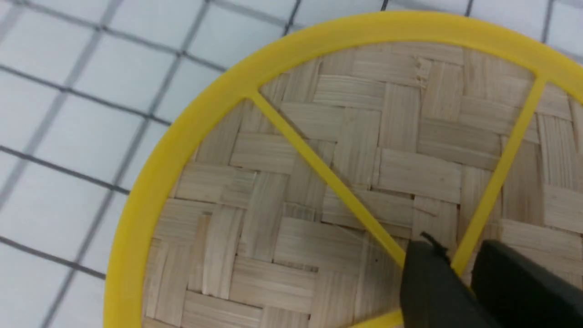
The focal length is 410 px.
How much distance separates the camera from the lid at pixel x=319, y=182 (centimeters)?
14.1
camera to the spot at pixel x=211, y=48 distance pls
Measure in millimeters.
232
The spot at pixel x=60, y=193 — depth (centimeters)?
20.5
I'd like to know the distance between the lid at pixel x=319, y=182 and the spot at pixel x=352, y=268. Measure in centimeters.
3.0
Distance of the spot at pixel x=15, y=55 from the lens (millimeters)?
224
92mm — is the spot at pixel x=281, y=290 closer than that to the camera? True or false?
False.
